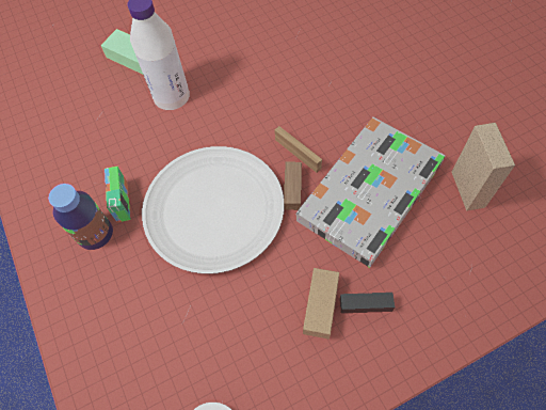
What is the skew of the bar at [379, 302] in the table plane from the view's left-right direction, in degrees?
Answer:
1 degree
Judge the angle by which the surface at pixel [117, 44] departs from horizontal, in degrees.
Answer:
0 degrees
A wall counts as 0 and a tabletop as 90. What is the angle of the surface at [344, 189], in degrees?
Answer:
90 degrees
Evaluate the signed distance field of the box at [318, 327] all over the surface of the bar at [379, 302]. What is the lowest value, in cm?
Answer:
0.5 centimeters
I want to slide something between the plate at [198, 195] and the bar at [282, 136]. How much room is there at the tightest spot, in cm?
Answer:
4.3 centimeters
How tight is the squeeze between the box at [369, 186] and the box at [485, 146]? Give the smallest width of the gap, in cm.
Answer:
1.7 centimeters
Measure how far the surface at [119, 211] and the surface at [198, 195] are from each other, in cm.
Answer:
10.3 centimeters
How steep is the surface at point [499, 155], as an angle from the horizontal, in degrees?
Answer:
0 degrees
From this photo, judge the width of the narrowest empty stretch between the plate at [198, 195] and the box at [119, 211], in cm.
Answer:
1.9 centimeters
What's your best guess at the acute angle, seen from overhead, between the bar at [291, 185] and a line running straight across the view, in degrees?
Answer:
88 degrees
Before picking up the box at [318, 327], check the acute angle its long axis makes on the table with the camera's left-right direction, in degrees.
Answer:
79 degrees
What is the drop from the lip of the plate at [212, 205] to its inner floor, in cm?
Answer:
1.0 centimeters
